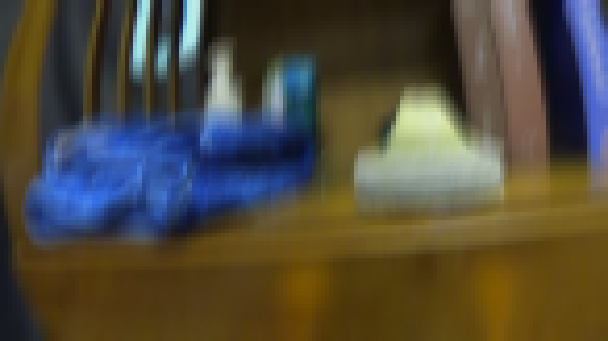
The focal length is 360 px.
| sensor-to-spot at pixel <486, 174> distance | 14.3 centimetres |
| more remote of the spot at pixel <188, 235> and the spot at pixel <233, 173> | the spot at pixel <233, 173> |
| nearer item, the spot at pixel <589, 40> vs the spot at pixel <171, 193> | the spot at pixel <171, 193> |
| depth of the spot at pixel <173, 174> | 17.2 centimetres |
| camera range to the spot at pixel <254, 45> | 51.5 centimetres |
